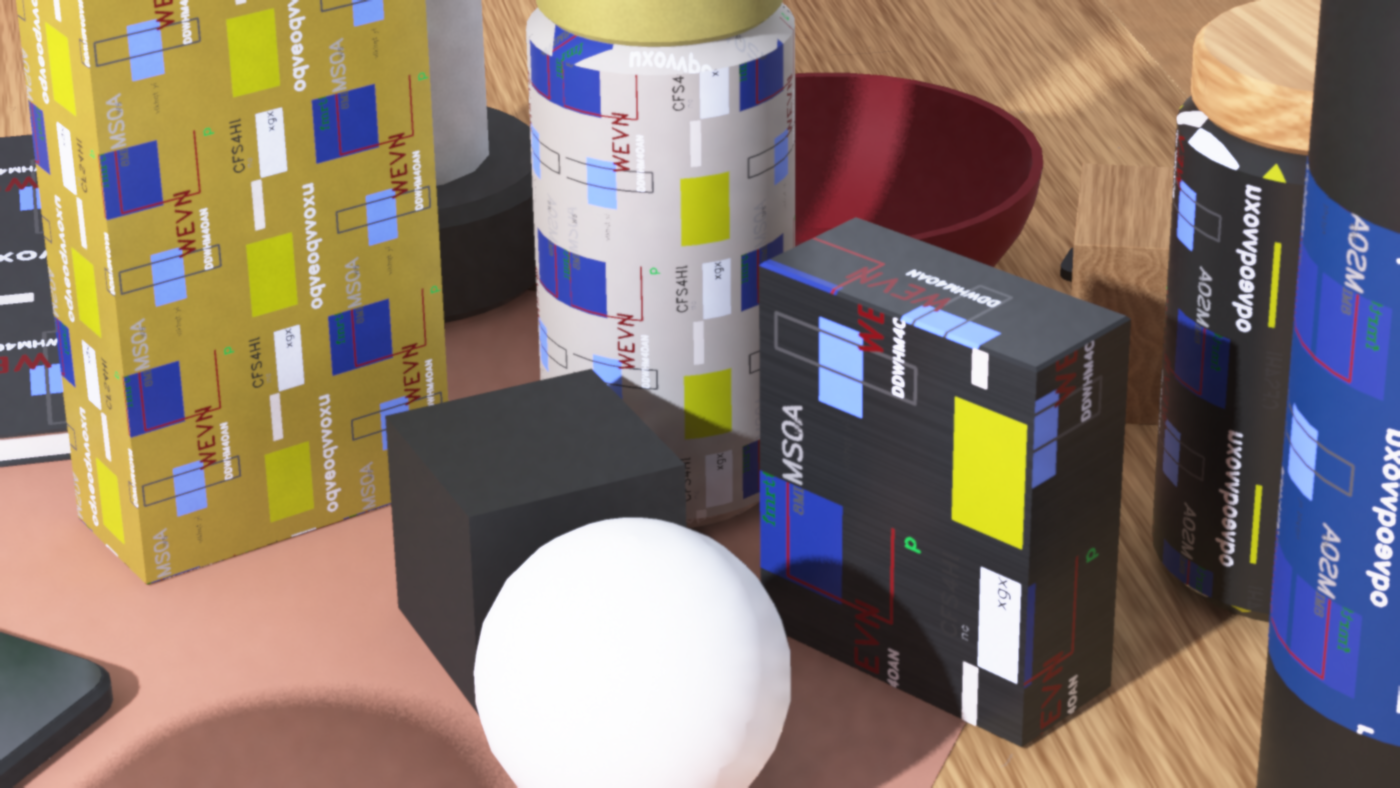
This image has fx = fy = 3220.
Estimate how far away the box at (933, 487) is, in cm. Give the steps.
Physical size ≈ 10.2 cm
Opposite edges: (922, 700), (947, 251)
Size in the image = √((947 - 922)² + (700 - 251)²) = 450 px
Distance from the camera = focal length × physical size / size in the image = 3220 × 10.2 / 450 = 73.0 cm
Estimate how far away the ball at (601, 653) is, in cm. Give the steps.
Physical size ≈ 6.5 cm
Opposite edges: (477, 653), (789, 653)
Size in the image = 789 - 477 = 312 px
Distance from the camera = focal length × physical size / size in the image = 3220 × 6.5 / 312 = 67.1 cm
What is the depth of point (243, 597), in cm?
77.4
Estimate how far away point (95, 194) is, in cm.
73.4
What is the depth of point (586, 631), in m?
0.650
